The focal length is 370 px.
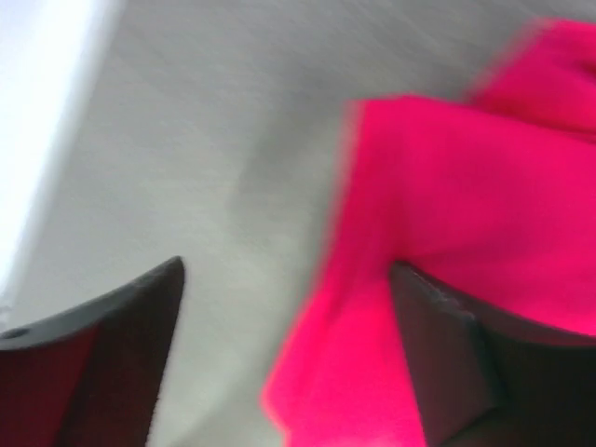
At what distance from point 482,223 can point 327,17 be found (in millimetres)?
102

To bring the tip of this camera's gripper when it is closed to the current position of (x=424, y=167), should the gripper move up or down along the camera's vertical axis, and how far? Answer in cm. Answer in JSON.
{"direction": "up", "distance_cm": 4.1}

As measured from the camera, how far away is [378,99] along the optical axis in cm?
14.7

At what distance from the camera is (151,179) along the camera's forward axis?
21.1 cm

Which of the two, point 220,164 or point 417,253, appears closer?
point 417,253

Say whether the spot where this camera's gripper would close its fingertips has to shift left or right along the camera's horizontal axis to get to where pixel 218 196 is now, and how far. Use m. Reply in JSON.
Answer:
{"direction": "left", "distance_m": 0.040}

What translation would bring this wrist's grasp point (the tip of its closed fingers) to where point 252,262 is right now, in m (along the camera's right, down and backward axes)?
(-0.022, 0.002, -0.050)

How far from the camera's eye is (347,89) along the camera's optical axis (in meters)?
0.15

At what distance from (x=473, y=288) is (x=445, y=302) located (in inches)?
2.08

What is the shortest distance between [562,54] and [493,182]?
4.5 cm

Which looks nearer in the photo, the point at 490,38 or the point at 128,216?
the point at 490,38

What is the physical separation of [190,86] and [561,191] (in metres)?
0.17

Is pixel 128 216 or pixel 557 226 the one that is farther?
pixel 128 216

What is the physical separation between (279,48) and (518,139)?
0.334 ft

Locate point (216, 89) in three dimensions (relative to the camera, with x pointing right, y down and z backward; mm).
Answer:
(-40, -66, -176)

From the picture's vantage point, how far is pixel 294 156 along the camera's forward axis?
171 millimetres

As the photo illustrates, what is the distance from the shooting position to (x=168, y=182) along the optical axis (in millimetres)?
207

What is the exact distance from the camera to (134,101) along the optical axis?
19.9cm

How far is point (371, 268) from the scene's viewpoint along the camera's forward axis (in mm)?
158

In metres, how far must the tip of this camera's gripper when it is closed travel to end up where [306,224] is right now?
0.04

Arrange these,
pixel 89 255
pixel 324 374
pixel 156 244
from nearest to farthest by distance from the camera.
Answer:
1. pixel 324 374
2. pixel 156 244
3. pixel 89 255

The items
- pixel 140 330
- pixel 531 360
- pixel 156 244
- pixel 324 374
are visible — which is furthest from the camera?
pixel 156 244

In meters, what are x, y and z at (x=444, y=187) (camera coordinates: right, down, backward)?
(0.056, -0.015, -0.140)

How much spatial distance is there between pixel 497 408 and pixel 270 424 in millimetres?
192

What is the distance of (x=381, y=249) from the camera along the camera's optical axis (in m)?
0.15

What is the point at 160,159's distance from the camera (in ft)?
0.67

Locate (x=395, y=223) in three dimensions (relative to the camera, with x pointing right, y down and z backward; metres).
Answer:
(0.039, -0.001, -0.150)
